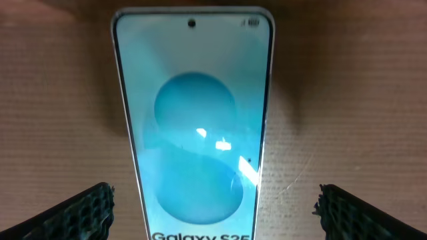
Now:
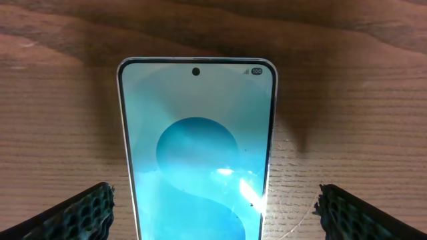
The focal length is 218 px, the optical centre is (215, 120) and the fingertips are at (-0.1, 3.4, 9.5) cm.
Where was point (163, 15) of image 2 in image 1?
out of view
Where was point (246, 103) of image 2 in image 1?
[243, 57]
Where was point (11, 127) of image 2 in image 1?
[9, 88]
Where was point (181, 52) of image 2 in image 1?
[176, 2]
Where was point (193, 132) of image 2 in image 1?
[190, 89]
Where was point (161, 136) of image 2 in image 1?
[158, 92]
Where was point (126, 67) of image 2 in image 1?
[119, 19]
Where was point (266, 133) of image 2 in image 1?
[263, 89]
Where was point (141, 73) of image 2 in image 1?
[135, 26]
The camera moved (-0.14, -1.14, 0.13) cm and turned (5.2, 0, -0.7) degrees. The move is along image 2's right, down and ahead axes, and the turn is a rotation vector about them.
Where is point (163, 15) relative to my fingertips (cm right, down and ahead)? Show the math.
In image 1: out of view, so can't triangulate
Estimated depth ~ 9.4 cm
Right of the camera = (x - centre x) * depth / focal length = (163 - 215) * 9.4 / 218 = -2.2 cm
Down from the camera = (y - centre y) * depth / focal length = (15 - 120) * 9.4 / 218 = -4.5 cm
From the fingertips = (right, down, depth) - fingertips = (-2.2, -4.5, 9.4) - (-0.1, 3.4, 9.5) = (-2.1, -7.9, -0.1) cm
Between the fingers? no
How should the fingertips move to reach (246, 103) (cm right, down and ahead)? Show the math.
In image 1: (243, 57)
Lens distortion: small
Corrected for the turn = (243, 57) rotated by (-5.2, 0, 0.7) degrees = (243, 78)
Shift in y = 78 - 103 = -25 px
Pixels from centre = 78 - 120 = -42 px
Depth = (focal length * move down - pixels from centre * move ahead) / shift = (218 * (-1.14) - (-42) * 0.13) / (-25) = (-248.52 - (-5.46)) / (-25) = -243.06 / (-25) = 9.7 cm
Right of the camera = (x - centre x) * depth / focal length = (246 - 215) * 9.7 / 218 = 1.4 cm
Down from the camera = (y - centre y) * depth / focal length = (103 - 120) * 9.7 / 218 = -0.8 cm
From the fingertips = (right, down, depth) - fingertips = (1.4, -0.8, 9.7) - (-0.1, 3.4, 9.5) = (1.5, -4.2, 0.2) cm
Between the fingers? no
